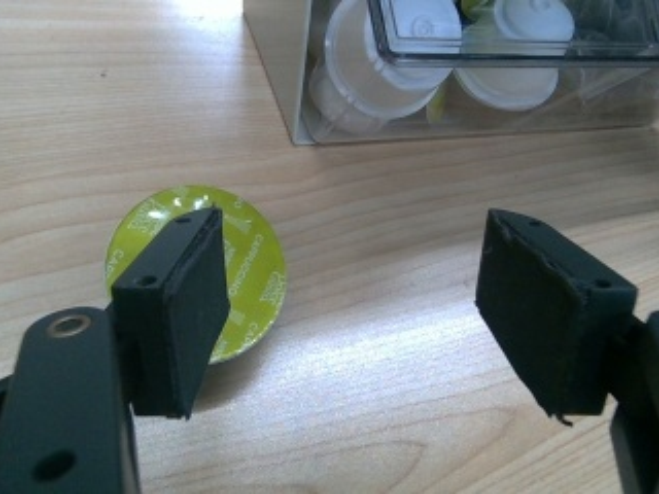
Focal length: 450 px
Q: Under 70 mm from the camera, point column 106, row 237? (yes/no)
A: no
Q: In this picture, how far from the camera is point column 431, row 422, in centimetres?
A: I'd say 15.5 cm.
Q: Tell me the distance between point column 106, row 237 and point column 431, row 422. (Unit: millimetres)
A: Looks like 138 mm.
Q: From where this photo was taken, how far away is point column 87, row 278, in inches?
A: That's 6.3 in.
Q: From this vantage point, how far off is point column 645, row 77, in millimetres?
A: Roughly 209 mm from the viewpoint.
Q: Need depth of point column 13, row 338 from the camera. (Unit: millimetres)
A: I'd estimate 143 mm.
